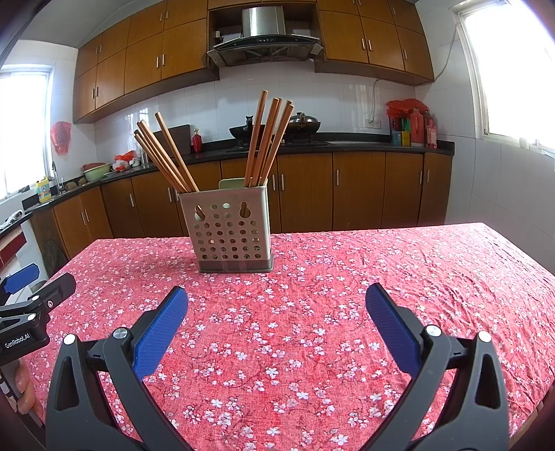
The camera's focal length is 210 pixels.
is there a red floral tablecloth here Yes
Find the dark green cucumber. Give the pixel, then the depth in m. Not visible
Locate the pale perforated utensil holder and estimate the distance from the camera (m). (231, 231), 0.32 m
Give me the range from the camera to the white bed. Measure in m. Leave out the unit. Not found
